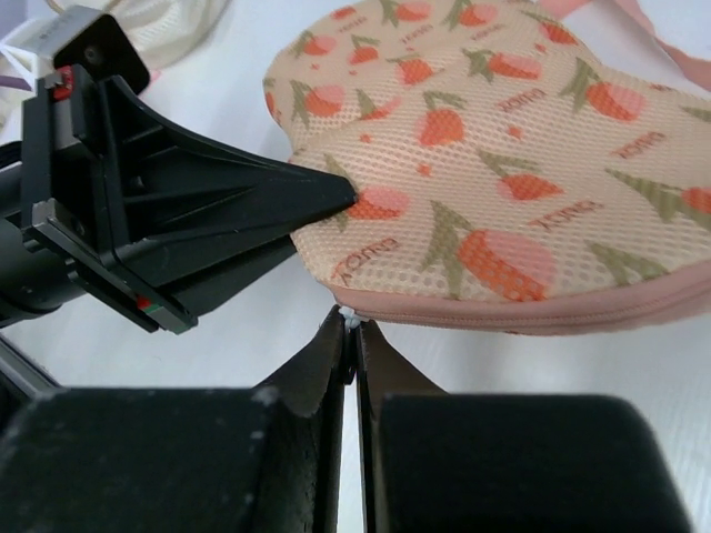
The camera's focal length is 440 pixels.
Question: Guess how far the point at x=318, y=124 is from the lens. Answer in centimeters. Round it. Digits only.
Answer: 21

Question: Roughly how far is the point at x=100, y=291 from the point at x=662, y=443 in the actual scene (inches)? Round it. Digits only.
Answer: 10

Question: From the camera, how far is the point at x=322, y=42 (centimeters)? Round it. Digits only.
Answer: 26

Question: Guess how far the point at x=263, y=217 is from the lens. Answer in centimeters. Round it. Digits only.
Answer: 15

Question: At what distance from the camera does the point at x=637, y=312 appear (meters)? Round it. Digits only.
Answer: 0.13

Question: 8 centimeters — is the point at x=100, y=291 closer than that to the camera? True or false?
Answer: false

